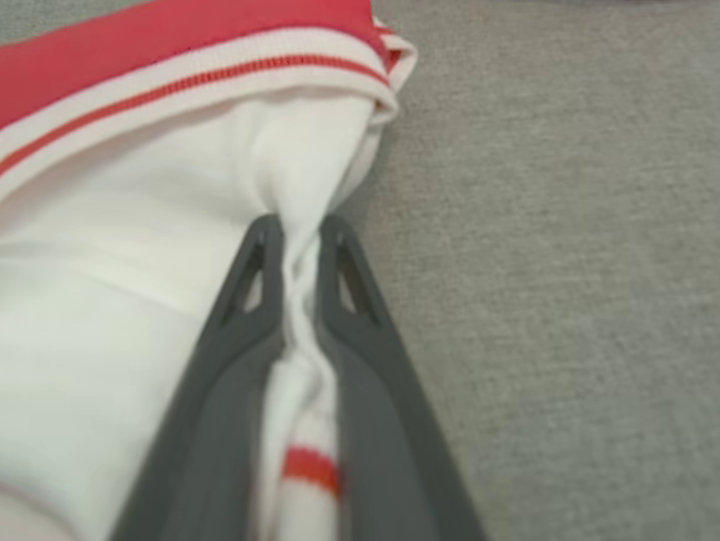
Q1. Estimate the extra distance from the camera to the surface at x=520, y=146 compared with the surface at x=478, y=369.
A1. About 30 millimetres.

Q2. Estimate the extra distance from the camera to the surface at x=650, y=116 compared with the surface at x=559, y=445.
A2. About 45 millimetres.

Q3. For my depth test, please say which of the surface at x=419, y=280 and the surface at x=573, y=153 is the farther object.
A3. The surface at x=573, y=153 is further away.

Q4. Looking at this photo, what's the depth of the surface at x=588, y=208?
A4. It's roughly 152 millimetres from the lens.

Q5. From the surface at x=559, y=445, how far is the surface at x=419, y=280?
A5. About 42 millimetres, straight-line.

